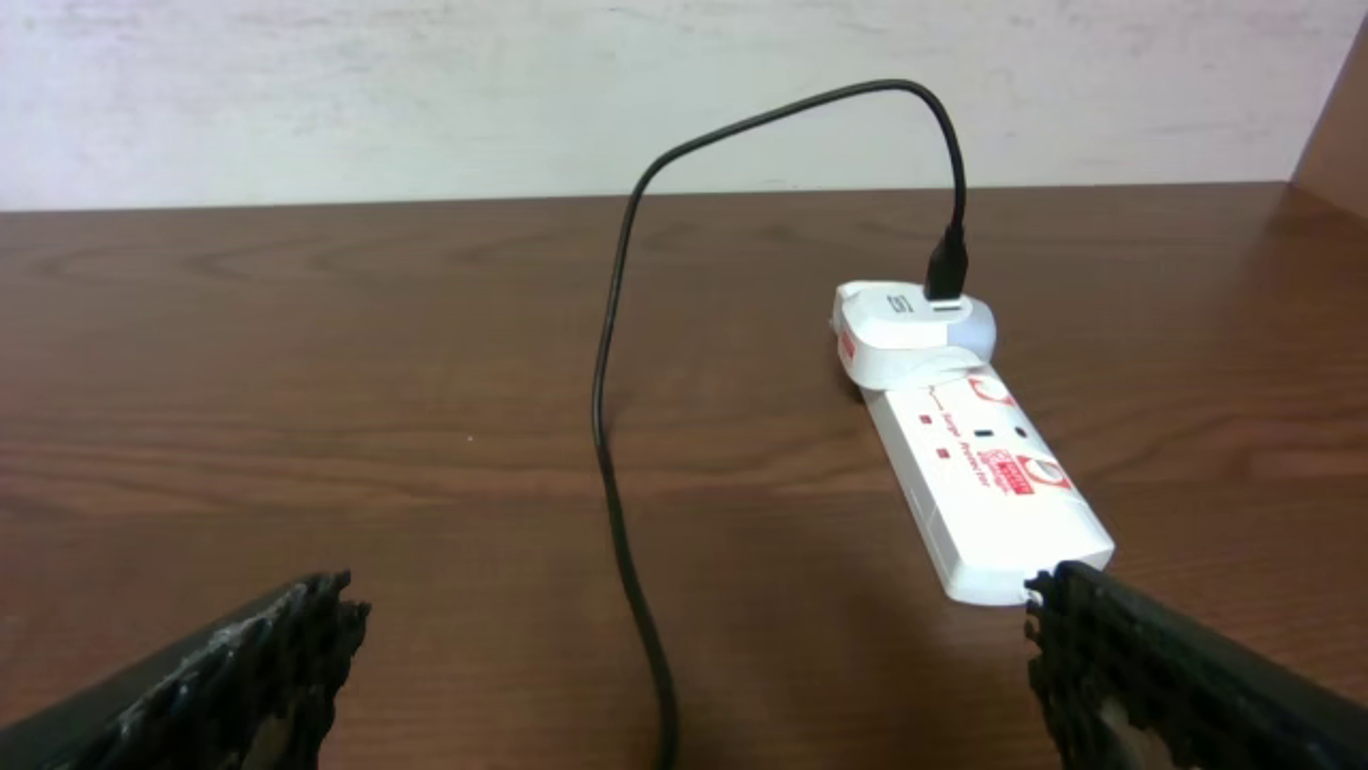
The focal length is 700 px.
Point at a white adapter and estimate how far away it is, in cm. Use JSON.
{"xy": [1005, 516], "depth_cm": 25.9}
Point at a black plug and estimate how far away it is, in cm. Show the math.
Pixel: (947, 268)
Edge pixels: (940, 300), (957, 225)
Apparent size = √((957 − 940)² + (300 − 225)²) = 77 px
Physical size ≈ 3.5 cm
Depth = focal length × physical size ÷ apparent size = 700 × 3.5 ÷ 77 = 31.8 cm
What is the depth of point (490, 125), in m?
0.55
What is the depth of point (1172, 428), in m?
0.33
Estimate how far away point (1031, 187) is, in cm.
57.3
